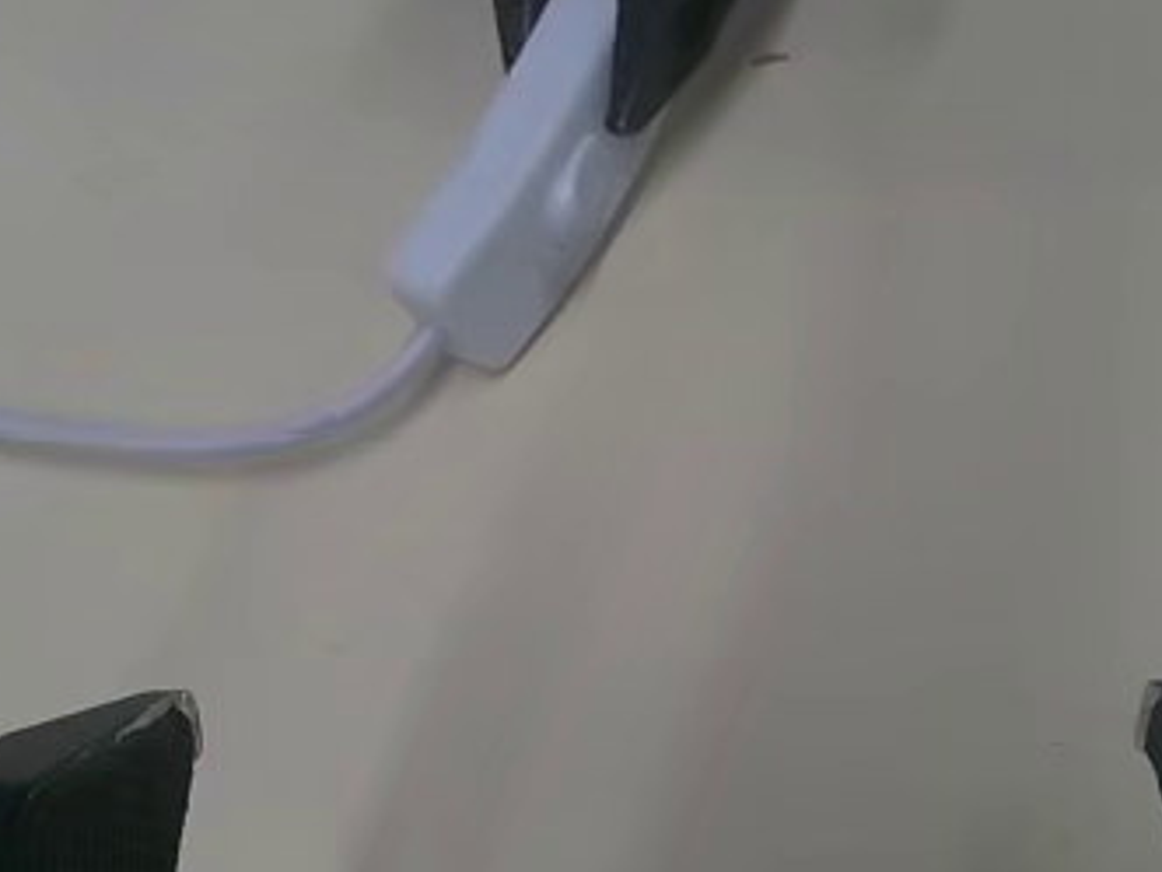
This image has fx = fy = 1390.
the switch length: 1.9 in
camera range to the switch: 7.9 in
